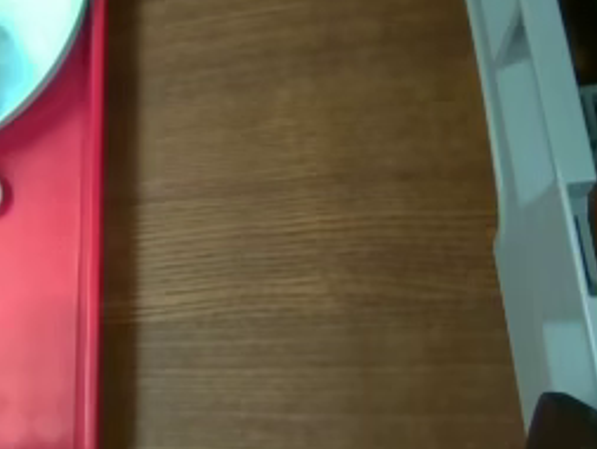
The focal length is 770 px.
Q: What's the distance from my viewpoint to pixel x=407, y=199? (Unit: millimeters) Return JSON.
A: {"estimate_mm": 321}
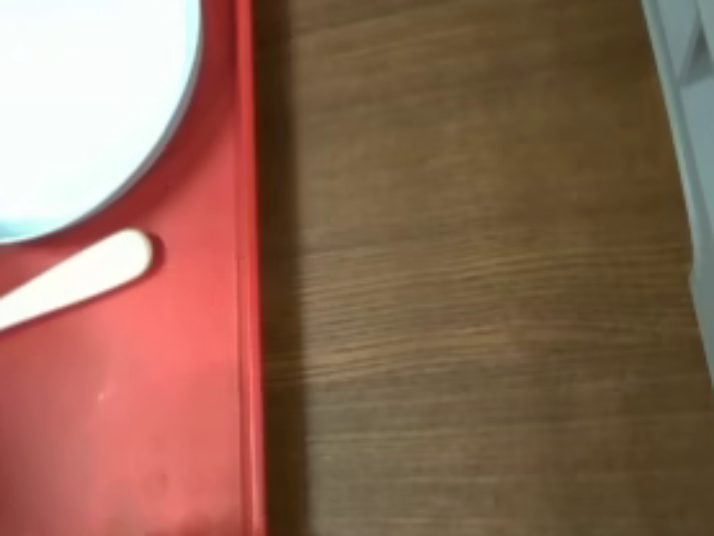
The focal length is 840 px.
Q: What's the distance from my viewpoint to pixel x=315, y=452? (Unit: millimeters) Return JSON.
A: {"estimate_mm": 326}
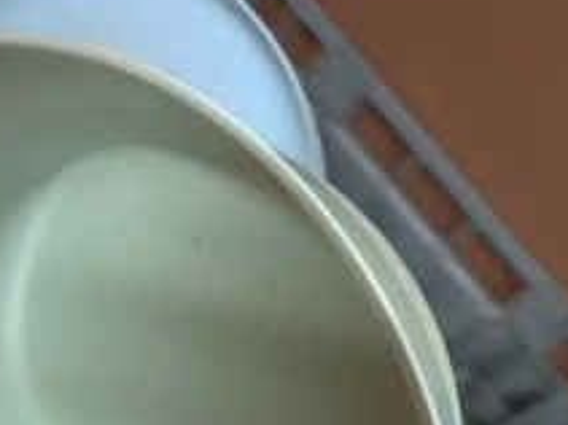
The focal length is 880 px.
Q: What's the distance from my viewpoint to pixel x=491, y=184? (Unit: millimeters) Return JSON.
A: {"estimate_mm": 509}
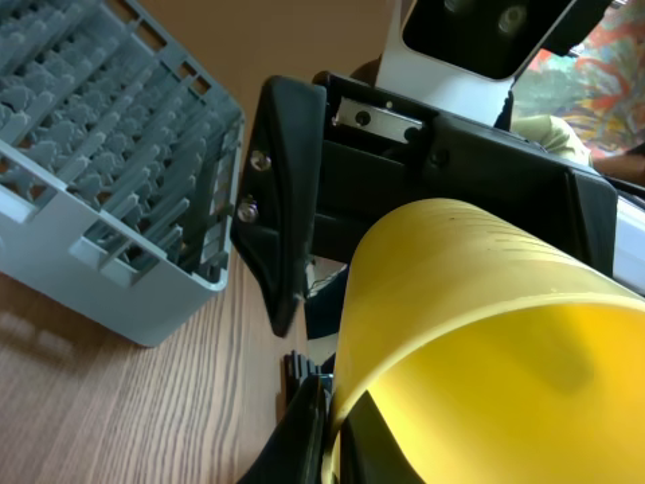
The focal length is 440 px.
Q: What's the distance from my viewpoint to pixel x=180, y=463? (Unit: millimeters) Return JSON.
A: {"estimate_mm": 397}
